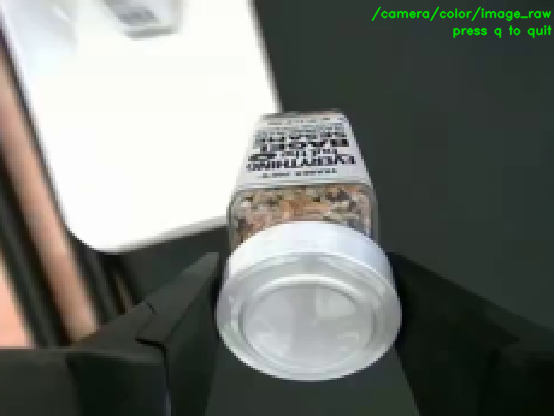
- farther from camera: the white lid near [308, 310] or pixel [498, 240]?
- I'd go with pixel [498, 240].
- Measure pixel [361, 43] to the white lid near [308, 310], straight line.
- Estimated: 25.4 centimeters.
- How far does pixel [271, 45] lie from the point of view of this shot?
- Approximately 28.5 centimeters.
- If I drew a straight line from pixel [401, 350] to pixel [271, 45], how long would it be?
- It comes to 25.2 centimeters.
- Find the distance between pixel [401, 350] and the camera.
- That's 9.2 centimeters.
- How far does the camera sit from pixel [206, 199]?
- Looks like 25.1 centimeters.
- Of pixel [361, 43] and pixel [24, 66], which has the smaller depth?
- Pixel [24, 66], by the look of it.
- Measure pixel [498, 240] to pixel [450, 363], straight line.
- I get 27.4 centimeters.
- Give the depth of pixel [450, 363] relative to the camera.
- 7.1 centimeters from the camera.
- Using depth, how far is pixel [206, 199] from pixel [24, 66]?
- approx 12.7 centimeters
